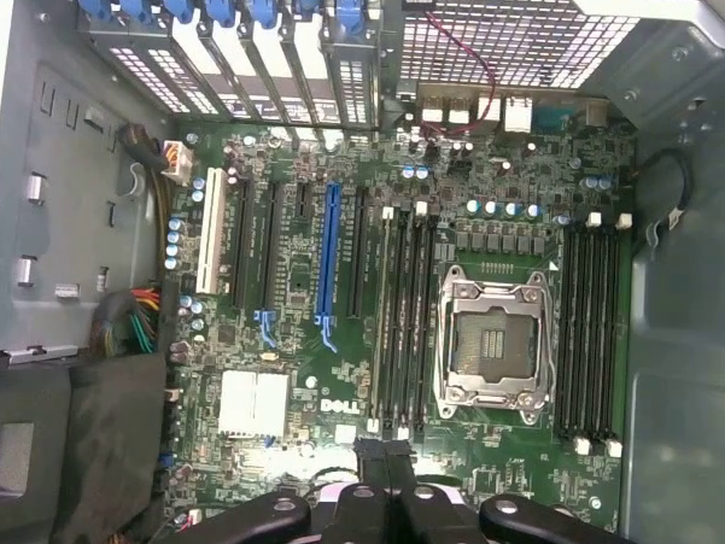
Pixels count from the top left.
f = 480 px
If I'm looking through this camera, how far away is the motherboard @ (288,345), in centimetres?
Around 32.6 centimetres

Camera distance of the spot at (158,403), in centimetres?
Around 29.4 centimetres

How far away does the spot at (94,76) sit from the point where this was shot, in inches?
Around 9.9 inches

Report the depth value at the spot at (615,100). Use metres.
Around 0.278 metres

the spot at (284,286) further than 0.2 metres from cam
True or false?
True

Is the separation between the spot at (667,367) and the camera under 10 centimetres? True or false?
False

